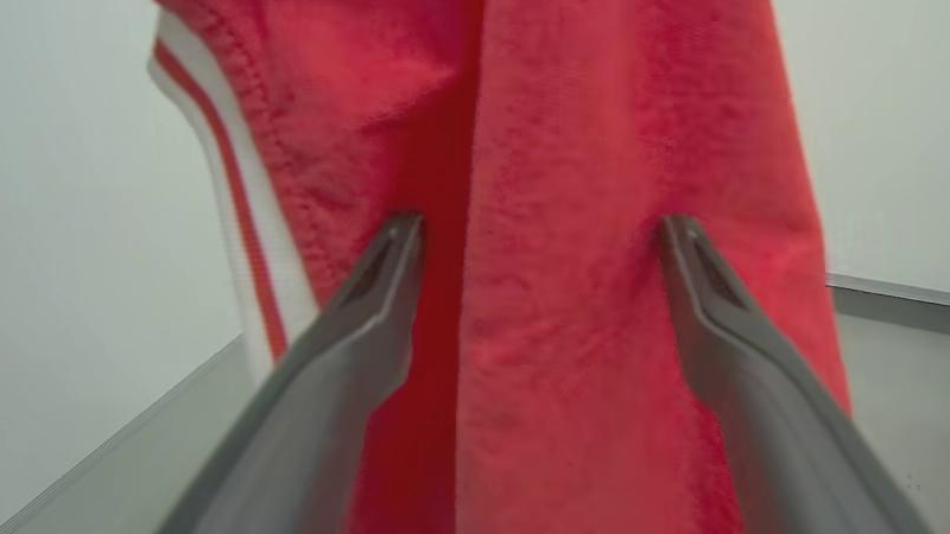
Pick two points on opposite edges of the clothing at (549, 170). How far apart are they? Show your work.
True size ≈ 11.1 cm
Opposite edges: (227, 240), (795, 118)
Apparent size = sqrt((795 - 227)^2 + (240 - 118)^2) = 581 px
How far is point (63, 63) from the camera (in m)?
0.549
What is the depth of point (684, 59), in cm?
11.3
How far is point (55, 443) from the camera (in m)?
0.586
